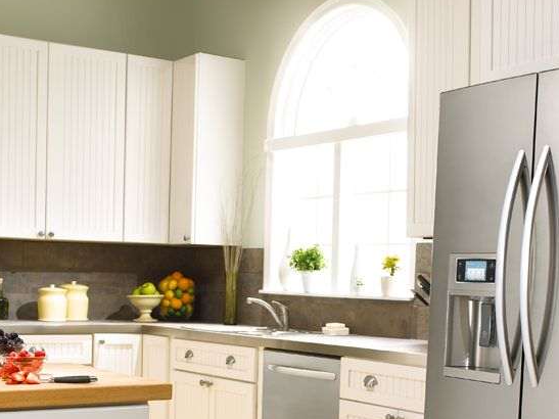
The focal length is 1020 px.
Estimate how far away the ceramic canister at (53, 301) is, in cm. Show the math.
Edges: (51, 284), (51, 322)
Real span ≈ 20.5 cm
Span in the image = 322 - 284 = 38 px
Depth = focal length * real span / span in the image = 1020 * 20.5 / 38 = 550.3 cm
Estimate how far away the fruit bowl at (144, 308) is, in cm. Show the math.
Edges: (127, 298), (162, 298)
Real span ≈ 19.7 cm
Span in the image = 162 - 127 = 35 px
Depth = focal length * real span / span in the image = 1020 * 19.7 / 35 = 574.1 cm
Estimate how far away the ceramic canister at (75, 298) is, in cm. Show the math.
Edges: (74, 281), (77, 321)
Real span ≈ 22.8 cm
Span in the image = sqrt((77 - 74)^2 + (321 - 281)^2) = 40 px
Depth = focal length * real span / span in the image = 1020 * 22.8 / 40 = 581.4 cm
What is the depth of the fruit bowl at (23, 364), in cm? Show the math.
Edges: (0, 367), (43, 367)
Real span ≈ 10.3 cm
Span in the image = 43 - 0 = 43 px
Depth = focal length * real span / span in the image = 1020 * 10.3 / 43 = 244.3 cm
